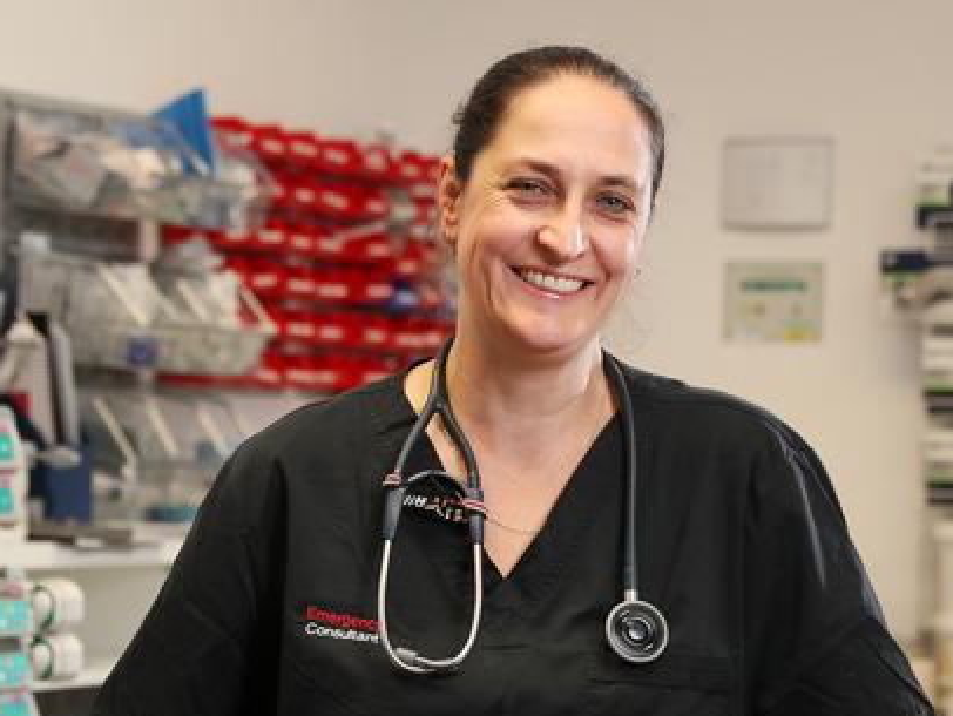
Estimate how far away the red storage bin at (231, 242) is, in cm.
518.0
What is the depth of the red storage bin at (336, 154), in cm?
537.5
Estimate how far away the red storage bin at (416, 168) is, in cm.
559.4
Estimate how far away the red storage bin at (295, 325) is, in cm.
535.9
